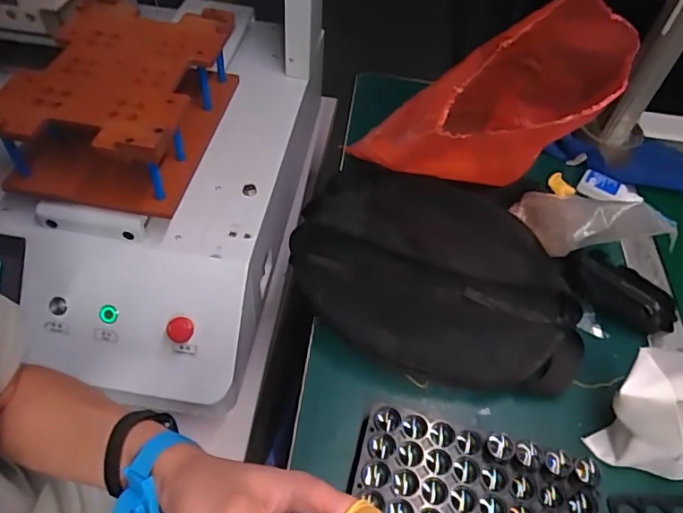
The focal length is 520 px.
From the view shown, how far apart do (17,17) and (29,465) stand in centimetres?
54.3

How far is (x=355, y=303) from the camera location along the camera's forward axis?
1.756 ft

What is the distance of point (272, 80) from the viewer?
0.848 meters

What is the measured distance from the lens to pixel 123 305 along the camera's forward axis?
0.600 m

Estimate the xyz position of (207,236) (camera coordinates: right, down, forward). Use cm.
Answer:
(-15.6, -2.3, 60.7)

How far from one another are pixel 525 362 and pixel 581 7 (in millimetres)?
324

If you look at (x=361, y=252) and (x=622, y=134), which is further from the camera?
(x=622, y=134)

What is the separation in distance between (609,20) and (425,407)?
38.6 centimetres

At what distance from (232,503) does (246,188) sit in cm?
44.0

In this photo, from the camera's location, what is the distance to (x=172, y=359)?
60.0 centimetres

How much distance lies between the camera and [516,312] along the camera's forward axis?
1.677 feet

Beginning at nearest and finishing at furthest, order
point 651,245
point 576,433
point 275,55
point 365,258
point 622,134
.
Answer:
1. point 576,433
2. point 365,258
3. point 651,245
4. point 622,134
5. point 275,55

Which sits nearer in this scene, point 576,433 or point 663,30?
point 576,433

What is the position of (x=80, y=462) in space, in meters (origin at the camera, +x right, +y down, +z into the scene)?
(-0.191, 0.150, 0.382)

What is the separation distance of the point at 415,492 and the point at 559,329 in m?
0.206

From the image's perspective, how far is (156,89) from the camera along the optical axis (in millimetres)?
544

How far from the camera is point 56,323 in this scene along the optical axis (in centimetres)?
60.2

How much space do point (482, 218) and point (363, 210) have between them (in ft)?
0.419

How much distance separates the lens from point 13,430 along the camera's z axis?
401 millimetres

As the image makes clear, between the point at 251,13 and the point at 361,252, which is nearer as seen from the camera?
the point at 361,252

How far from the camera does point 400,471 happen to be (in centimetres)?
42.7

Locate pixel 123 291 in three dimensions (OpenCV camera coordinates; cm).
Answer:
(-25.0, 4.0, 60.0)

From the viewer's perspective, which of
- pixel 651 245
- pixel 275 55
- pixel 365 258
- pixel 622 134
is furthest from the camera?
pixel 275 55
